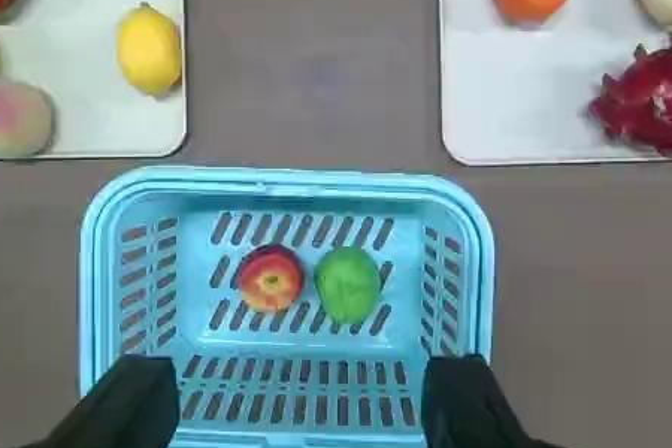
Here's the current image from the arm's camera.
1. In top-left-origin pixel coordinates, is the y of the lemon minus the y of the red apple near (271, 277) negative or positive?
negative
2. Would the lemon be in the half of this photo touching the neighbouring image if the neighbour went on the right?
no
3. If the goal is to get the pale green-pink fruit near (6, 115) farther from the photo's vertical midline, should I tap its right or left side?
right
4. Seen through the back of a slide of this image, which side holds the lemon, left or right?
right
